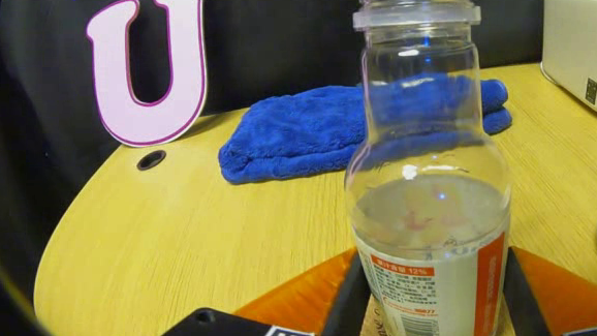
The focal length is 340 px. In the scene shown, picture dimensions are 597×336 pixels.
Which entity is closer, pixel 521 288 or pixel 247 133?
pixel 521 288

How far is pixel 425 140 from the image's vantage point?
0.292 feet

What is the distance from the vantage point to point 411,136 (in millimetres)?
91

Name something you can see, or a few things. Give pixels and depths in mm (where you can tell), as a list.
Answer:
- water bottle (429, 202)
- worktop (191, 233): 298 mm

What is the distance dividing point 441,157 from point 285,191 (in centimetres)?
23.5

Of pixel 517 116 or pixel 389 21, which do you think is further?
pixel 517 116

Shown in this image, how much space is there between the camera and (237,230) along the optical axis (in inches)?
11.28

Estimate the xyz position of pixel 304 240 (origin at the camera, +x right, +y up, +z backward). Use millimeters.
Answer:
(1, -63, -254)

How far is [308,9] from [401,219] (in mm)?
429

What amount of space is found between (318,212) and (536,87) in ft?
1.152

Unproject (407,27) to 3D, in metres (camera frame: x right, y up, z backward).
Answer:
(0.027, 0.043, -0.078)

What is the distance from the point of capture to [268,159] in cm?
33.3

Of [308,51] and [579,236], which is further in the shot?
[308,51]

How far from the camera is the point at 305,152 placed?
1.075 feet

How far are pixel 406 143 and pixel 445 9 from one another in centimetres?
4.5

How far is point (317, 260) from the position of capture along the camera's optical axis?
0.233 metres

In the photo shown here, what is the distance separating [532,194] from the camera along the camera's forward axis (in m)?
0.207

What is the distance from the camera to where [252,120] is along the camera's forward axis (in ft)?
1.243
